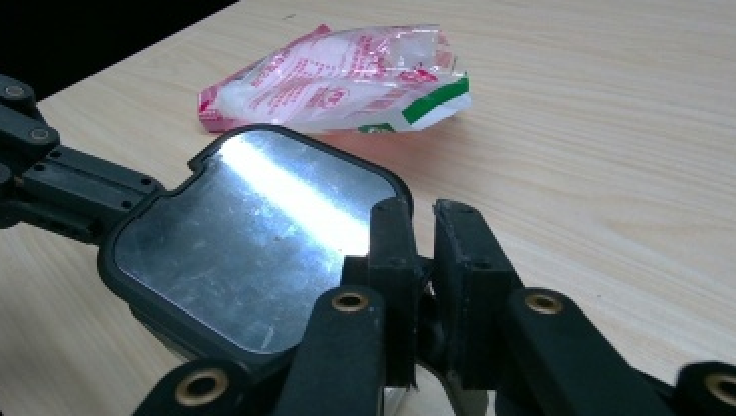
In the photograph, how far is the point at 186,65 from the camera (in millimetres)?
446

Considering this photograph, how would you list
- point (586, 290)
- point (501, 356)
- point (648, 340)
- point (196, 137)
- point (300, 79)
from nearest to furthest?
1. point (501, 356)
2. point (648, 340)
3. point (586, 290)
4. point (300, 79)
5. point (196, 137)

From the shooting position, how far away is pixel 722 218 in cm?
21.2

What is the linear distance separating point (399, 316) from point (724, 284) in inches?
7.48

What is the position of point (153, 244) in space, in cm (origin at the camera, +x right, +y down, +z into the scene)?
(-6.2, 1.1, 12.9)

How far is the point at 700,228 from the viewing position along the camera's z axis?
210 millimetres

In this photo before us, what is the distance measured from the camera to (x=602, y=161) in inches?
9.99

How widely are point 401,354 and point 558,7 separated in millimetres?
436

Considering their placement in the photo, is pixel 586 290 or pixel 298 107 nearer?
pixel 586 290

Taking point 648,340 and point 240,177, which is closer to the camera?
point 240,177

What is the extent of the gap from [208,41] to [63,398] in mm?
389

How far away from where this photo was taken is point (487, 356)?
0.076 meters

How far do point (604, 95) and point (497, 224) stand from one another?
5.77 inches

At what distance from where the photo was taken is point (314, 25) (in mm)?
469

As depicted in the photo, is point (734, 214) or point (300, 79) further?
point (300, 79)

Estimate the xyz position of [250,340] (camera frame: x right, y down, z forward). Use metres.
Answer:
(-0.024, 0.028, 0.092)

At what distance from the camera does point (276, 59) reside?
32.9 centimetres

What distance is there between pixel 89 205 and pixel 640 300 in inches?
8.51

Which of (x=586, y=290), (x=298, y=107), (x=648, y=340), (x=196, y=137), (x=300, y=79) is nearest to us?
(x=648, y=340)

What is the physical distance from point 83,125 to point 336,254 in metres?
0.382

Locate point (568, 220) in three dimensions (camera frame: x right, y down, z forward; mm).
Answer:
(106, 6, 227)

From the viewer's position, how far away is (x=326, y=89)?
0.277 metres

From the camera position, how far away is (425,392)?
6.96 inches
